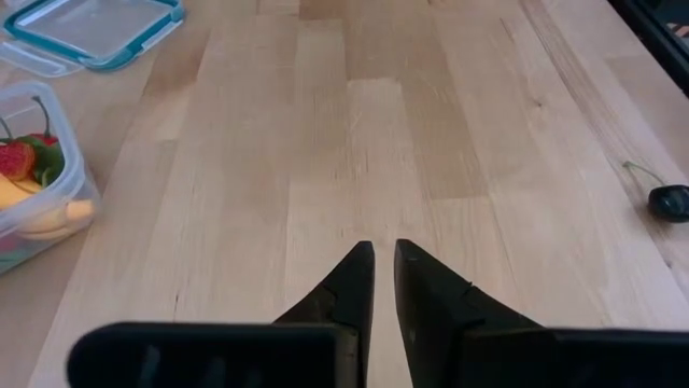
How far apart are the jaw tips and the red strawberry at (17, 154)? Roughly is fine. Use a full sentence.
The red strawberry at (17, 154) lies roughly 10 in from the fingertips.
